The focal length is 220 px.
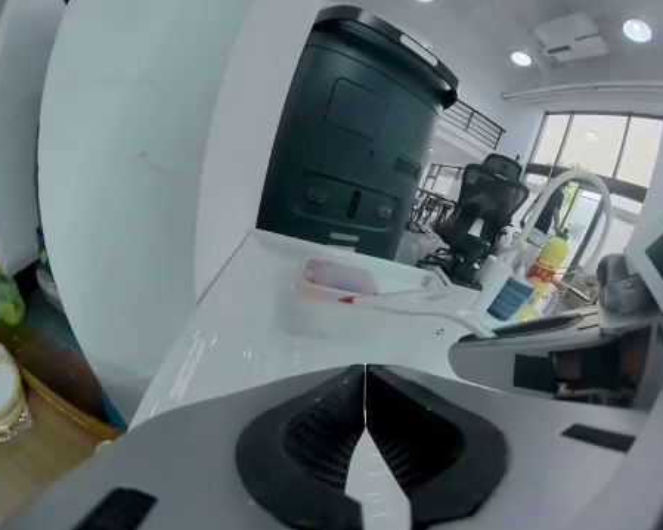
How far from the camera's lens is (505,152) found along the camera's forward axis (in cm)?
490.8

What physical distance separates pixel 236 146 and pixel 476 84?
7.301 metres

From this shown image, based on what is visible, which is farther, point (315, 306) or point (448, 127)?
point (448, 127)

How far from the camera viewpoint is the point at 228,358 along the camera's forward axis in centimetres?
17.6

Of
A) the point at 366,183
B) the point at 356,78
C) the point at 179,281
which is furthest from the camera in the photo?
the point at 366,183

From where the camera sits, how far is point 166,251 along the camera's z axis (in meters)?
0.172

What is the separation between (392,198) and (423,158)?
0.178 meters

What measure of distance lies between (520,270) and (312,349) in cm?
43.8

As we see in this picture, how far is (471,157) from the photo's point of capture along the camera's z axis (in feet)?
17.388

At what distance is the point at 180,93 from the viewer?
120mm

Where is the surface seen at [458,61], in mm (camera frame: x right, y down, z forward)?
(3113, -5337, 3880)

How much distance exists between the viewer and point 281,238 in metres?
0.372

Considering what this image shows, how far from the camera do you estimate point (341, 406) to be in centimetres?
8.4

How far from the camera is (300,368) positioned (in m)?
0.231

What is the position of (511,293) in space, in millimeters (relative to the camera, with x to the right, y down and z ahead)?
(350, 59, 352)

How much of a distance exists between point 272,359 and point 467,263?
0.332 metres

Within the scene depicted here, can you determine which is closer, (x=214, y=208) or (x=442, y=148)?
(x=214, y=208)

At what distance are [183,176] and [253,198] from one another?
0.190m

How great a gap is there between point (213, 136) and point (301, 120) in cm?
43.8

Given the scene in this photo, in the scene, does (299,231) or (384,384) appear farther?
(299,231)

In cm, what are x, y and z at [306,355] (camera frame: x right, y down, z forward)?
(-3.0, 10.4, 25.0)

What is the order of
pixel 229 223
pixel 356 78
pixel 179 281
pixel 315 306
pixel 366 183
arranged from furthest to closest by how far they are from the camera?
1. pixel 366 183
2. pixel 356 78
3. pixel 315 306
4. pixel 229 223
5. pixel 179 281

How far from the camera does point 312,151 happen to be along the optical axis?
535 mm
